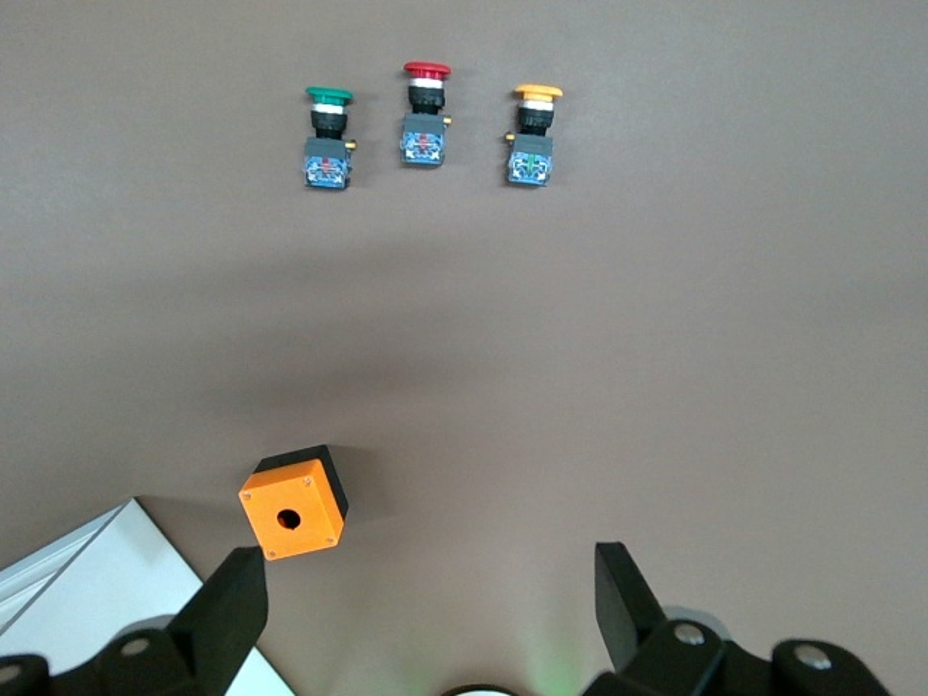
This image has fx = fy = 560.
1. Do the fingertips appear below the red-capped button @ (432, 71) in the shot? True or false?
True.
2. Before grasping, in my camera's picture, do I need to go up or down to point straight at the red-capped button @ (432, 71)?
Up.
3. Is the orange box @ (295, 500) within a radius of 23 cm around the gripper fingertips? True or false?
False.
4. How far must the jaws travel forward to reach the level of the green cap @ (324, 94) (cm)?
Approx. 30.6 cm.
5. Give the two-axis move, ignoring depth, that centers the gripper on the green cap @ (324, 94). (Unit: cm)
Left 10.0 cm, up 22.8 cm.
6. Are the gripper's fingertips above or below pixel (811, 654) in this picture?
Above.
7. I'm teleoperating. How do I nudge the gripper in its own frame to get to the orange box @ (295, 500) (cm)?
Left 14.3 cm, down 11.7 cm, forward 33.5 cm.
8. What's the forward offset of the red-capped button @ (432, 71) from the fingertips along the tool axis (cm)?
Approx. 30.4 cm.
